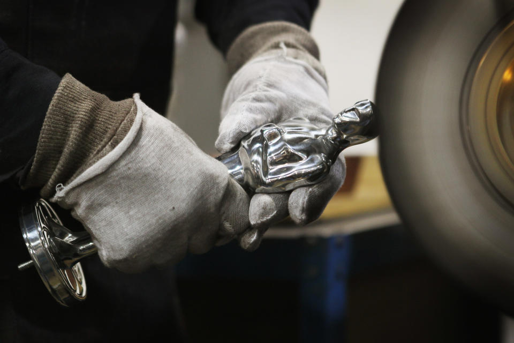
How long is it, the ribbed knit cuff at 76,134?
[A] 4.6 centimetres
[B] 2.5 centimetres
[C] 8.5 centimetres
[C] 8.5 centimetres
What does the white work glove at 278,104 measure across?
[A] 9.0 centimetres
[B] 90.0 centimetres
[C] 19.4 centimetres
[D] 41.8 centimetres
[A] 9.0 centimetres
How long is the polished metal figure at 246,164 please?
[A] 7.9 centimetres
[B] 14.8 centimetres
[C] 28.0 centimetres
[C] 28.0 centimetres
